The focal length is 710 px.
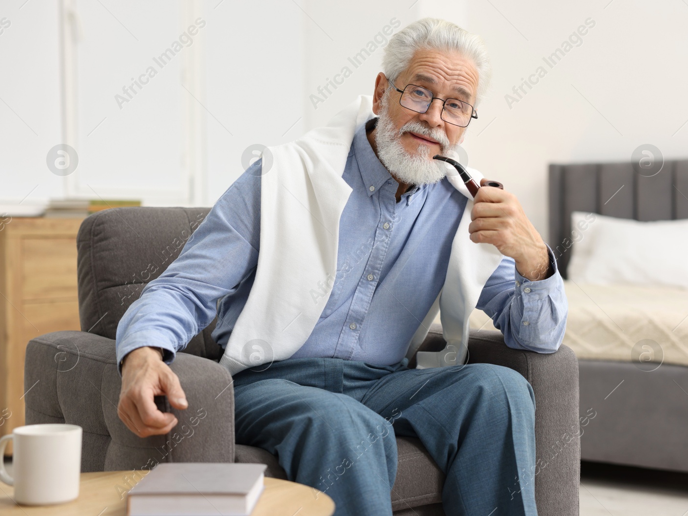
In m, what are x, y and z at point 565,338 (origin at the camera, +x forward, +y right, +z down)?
(2.36, 0.75, 0.27)

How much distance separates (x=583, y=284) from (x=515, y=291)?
1927mm

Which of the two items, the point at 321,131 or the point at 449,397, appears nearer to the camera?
the point at 449,397

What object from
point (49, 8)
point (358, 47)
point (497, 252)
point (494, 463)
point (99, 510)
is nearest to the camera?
point (99, 510)

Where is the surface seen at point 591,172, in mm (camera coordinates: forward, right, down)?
(3825, 1352, -465)

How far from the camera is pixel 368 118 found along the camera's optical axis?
5.33 ft

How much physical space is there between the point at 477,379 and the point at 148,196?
266 cm

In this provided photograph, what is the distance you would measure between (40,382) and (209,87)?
2693 millimetres

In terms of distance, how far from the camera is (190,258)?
1.33 m

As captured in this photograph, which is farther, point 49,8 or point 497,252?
point 49,8

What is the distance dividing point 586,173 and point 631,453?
195 cm

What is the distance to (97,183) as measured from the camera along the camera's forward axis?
3.30 m

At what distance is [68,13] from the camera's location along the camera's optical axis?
311cm

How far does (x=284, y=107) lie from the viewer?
421 centimetres

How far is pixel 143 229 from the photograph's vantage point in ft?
5.32

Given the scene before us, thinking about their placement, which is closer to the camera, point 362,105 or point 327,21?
point 362,105

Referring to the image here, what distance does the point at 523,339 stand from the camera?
1388mm

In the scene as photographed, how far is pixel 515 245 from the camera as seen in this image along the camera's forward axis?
4.40 feet

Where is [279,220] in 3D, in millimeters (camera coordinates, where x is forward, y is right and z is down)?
(1410, -129, -75)

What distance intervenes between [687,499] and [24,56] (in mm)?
2982

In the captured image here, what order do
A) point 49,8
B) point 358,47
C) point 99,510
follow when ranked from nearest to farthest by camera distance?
1. point 99,510
2. point 49,8
3. point 358,47

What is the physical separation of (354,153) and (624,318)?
1.20m

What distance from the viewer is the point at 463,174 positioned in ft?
4.83
